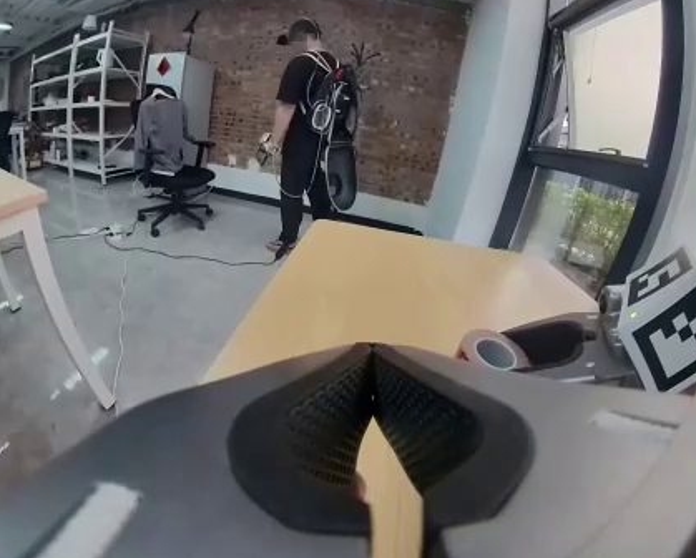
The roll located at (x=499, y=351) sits twenty-three centimetres from the camera.
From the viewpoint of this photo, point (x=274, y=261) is one hundred eighty-two centimetres away.
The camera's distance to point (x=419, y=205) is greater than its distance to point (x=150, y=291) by one hundred twenty-five centimetres.
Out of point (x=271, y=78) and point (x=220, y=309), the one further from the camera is point (x=271, y=78).
